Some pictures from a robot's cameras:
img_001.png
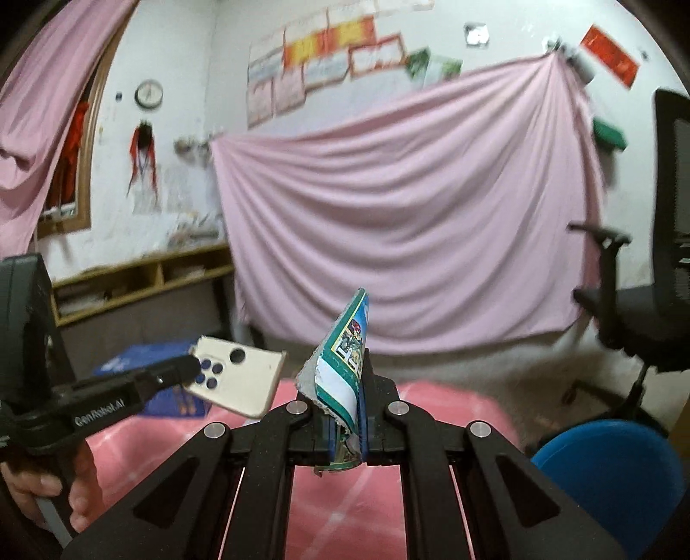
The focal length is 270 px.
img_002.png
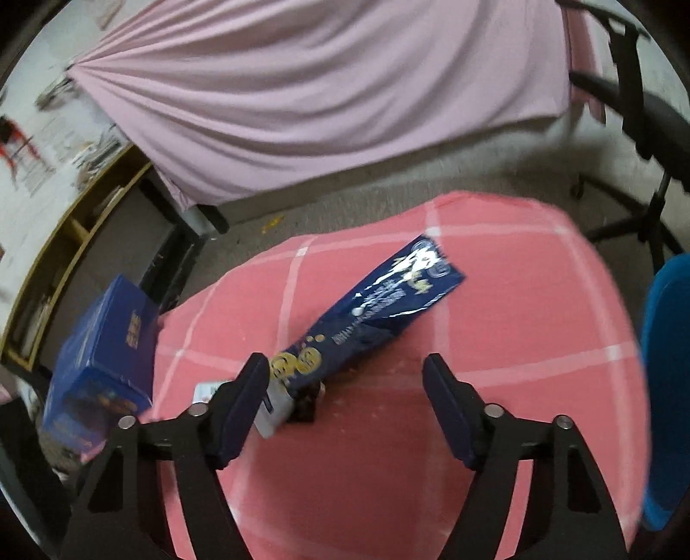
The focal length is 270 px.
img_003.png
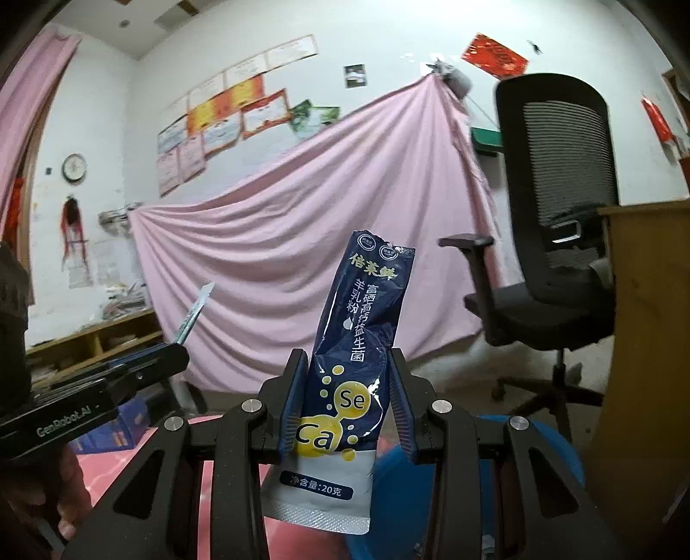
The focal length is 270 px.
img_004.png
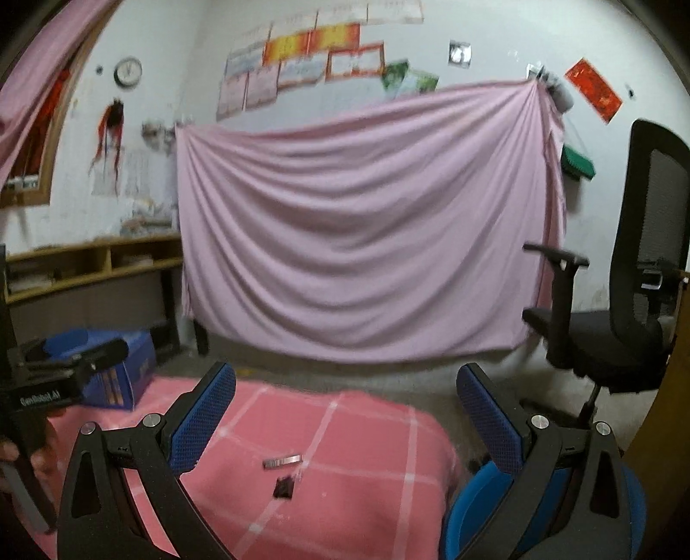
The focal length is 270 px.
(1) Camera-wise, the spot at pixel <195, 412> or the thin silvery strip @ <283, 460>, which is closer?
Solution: The spot at pixel <195, 412>.
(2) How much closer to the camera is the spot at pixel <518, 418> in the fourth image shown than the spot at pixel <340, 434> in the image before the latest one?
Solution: 31 millimeters.
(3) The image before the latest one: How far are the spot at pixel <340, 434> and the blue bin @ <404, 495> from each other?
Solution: 303 millimeters.
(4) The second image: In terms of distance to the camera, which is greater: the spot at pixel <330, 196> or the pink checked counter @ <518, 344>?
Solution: The spot at pixel <330, 196>.
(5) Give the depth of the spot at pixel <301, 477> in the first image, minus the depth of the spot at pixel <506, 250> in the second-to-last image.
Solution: -729 millimeters.
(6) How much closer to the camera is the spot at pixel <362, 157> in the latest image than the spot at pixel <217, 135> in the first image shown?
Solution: 316 millimeters.
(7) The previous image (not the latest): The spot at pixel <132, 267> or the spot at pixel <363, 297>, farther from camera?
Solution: The spot at pixel <132, 267>.
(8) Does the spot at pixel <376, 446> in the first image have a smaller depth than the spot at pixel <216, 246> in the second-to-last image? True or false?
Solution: True.
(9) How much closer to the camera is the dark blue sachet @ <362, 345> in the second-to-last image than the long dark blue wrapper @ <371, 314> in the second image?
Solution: 32 millimeters.
